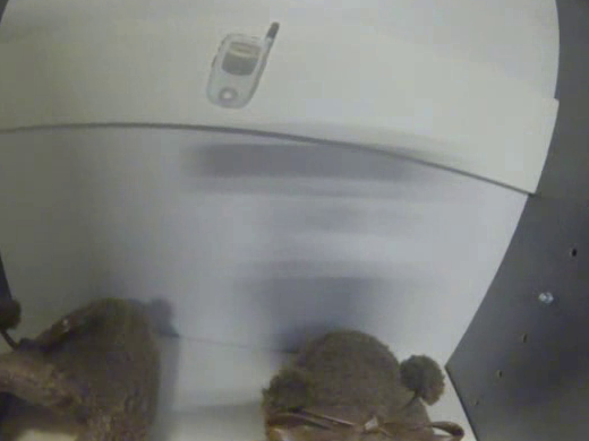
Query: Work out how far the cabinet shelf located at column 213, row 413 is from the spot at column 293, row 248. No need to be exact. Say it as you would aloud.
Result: Twelve centimetres
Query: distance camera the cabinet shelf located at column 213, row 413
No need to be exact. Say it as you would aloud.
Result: Seventeen centimetres
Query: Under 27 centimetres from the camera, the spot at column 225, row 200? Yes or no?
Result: Yes
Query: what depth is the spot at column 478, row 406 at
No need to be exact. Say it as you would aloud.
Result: Eighteen centimetres
